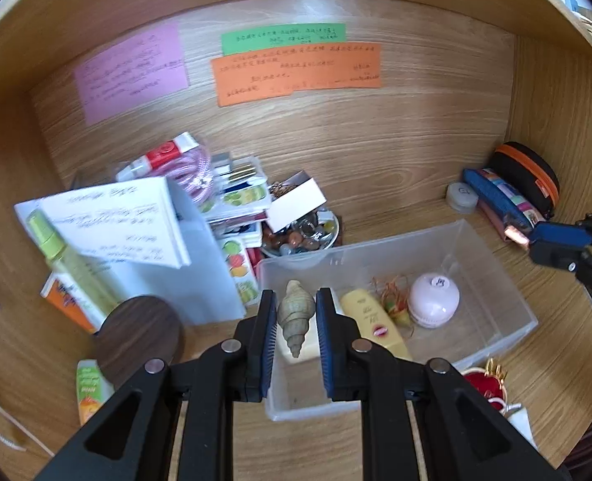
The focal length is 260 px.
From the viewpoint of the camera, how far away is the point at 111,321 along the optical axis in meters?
0.17

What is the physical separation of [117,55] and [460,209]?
0.55 metres

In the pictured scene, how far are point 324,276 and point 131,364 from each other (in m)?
0.21

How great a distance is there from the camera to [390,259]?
0.28 meters

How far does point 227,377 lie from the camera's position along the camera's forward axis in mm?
66

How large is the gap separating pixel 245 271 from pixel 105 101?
26.8cm

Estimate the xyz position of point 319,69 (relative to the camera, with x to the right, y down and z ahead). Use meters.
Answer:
(0.026, -0.188, 0.234)

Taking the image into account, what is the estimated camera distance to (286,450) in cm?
17.8

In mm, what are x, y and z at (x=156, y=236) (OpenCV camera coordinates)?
(-95, -3, 155)

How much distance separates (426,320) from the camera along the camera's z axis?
0.781ft

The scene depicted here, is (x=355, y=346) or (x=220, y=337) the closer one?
(x=355, y=346)

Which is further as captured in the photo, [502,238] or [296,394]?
[502,238]

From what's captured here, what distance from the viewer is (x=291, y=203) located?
0.938ft

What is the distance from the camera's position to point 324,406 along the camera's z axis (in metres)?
0.15

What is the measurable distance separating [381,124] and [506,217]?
9.46 inches

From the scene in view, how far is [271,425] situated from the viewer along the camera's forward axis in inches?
7.86

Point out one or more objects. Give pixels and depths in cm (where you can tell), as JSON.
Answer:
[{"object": "clear bin", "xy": [501, 293]}, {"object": "shell", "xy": [295, 316], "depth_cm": 12.1}]
